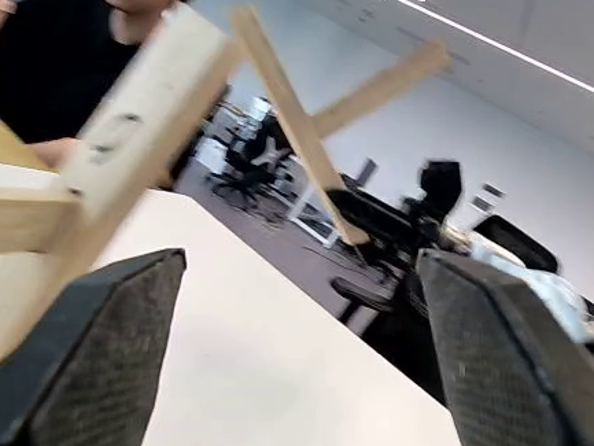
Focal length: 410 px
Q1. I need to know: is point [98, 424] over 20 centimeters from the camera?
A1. no

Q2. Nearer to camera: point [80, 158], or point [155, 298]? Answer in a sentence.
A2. Point [155, 298] is closer.

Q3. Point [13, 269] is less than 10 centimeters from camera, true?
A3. no

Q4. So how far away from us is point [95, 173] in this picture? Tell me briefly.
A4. Roughly 19 centimeters.

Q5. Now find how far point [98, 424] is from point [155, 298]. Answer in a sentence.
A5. I'd say 3 centimeters.

